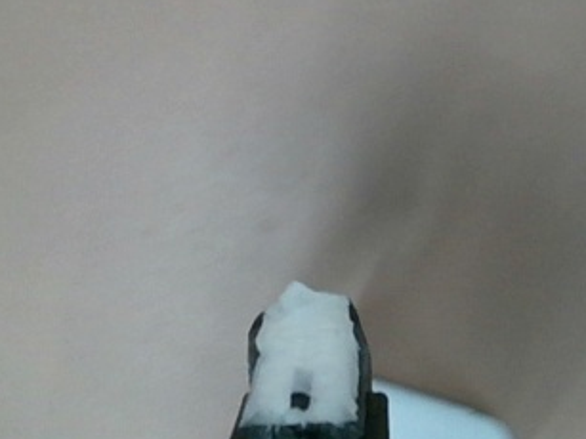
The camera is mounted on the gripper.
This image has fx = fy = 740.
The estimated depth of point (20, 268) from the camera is 49.4 cm.
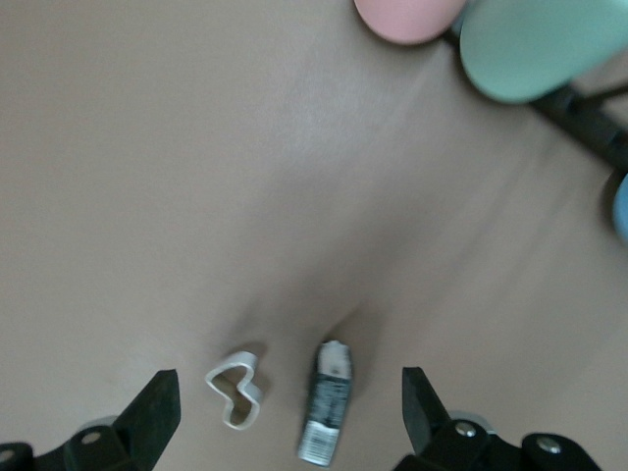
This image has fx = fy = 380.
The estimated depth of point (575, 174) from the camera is 27.7 cm.
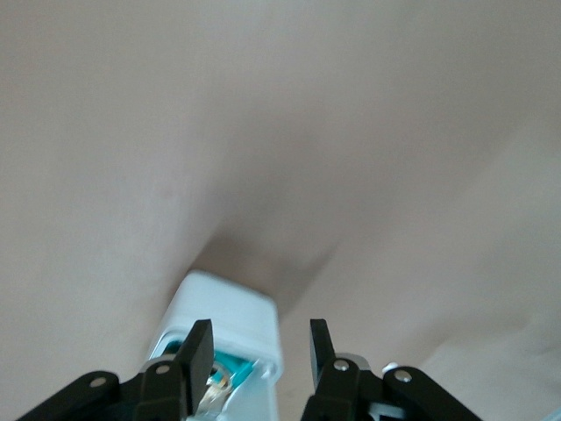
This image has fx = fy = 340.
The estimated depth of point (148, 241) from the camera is 44.9 cm.
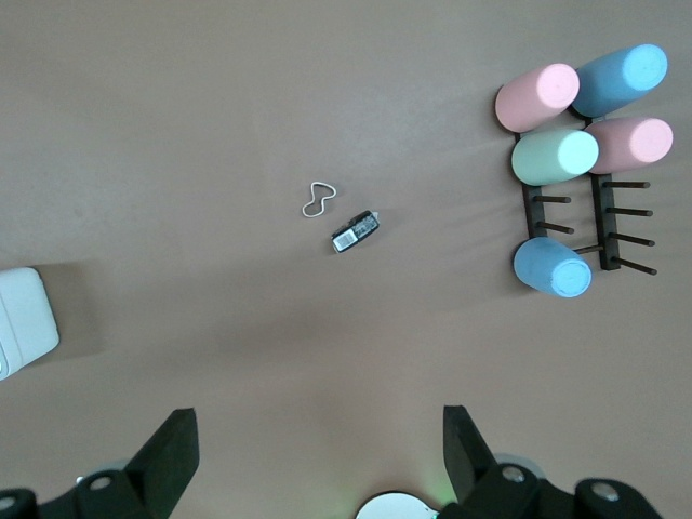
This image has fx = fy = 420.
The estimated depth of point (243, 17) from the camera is 60.3 cm.
